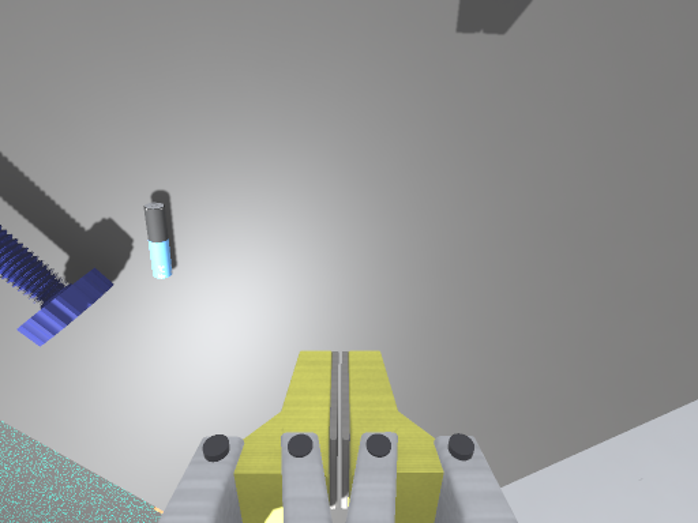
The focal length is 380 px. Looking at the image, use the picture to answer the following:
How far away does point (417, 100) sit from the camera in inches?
7.37

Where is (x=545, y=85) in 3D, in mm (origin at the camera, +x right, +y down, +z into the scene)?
(97, -87, 184)

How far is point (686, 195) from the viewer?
0.209m

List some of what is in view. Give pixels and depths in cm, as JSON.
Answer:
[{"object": "battery", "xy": [158, 240], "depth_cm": 21.2}, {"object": "bolt", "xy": [47, 289], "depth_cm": 20.5}]

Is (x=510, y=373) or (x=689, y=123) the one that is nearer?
(x=689, y=123)

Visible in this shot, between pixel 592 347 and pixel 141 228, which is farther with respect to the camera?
pixel 592 347

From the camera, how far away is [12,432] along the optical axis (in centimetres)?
152.1

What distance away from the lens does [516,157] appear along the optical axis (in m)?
0.200

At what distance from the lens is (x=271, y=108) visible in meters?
0.189

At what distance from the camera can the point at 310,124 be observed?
19.3 centimetres

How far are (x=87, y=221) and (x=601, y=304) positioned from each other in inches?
12.55

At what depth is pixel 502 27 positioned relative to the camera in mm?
173

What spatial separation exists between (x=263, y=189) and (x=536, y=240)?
16.1 centimetres

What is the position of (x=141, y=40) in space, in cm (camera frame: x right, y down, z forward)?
(-9.8, -10.4, 17.6)

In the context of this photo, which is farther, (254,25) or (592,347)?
(592,347)

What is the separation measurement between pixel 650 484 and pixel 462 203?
16.39 inches

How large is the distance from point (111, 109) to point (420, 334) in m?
0.220

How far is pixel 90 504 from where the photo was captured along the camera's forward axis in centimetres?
174.1
